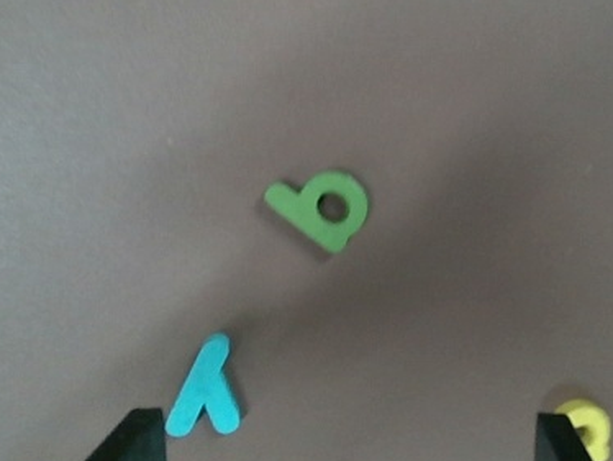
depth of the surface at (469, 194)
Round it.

About 0.23 m.

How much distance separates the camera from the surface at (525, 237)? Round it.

About 0.24 m.

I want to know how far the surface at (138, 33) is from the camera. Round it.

About 0.21 m.

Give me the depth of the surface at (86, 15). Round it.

About 0.21 m.

